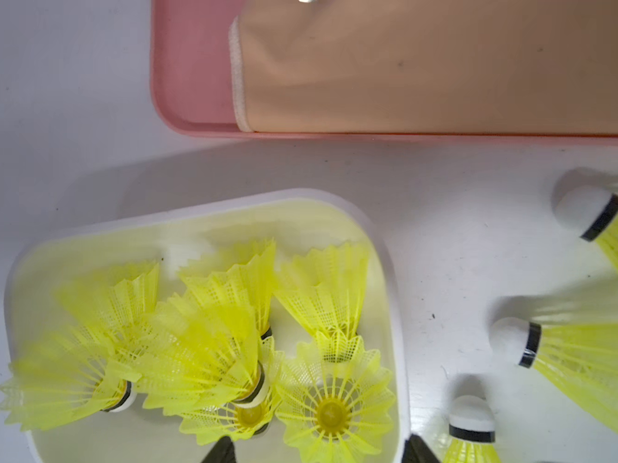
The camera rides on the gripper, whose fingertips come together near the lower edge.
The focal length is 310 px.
The along-axis distance from the fingertips to the tan cloth at (447, 72) works out to 6.2 in.
To center on the tan cloth at (447, 72), the arm must translate right.
Aligning the fingers with the tan cloth at (447, 72), as seen in the wrist camera, takes a vertical move of 4.2 in up.
